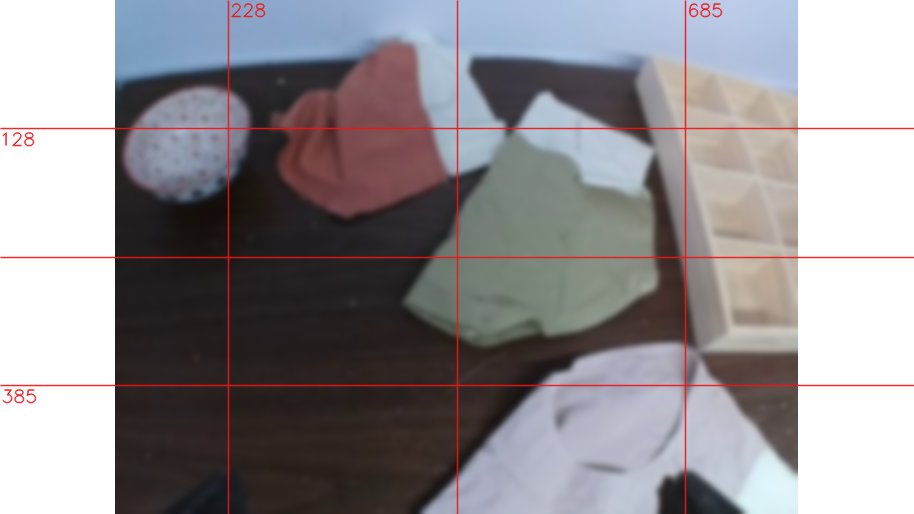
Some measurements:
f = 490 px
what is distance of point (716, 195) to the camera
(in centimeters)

Roughly 46.3 cm.

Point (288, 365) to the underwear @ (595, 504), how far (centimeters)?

Roughly 24.9 cm.

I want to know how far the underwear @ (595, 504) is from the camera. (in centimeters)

Roughly 32.1 cm.

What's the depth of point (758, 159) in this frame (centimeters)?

Roughly 51.4 cm.

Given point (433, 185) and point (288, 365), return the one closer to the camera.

Point (288, 365).

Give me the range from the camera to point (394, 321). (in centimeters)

Roughly 37.1 cm.

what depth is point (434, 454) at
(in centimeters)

Roughly 32.7 cm.

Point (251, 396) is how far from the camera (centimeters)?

Roughly 32.7 cm.

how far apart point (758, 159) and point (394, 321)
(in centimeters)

Roughly 46.9 cm.

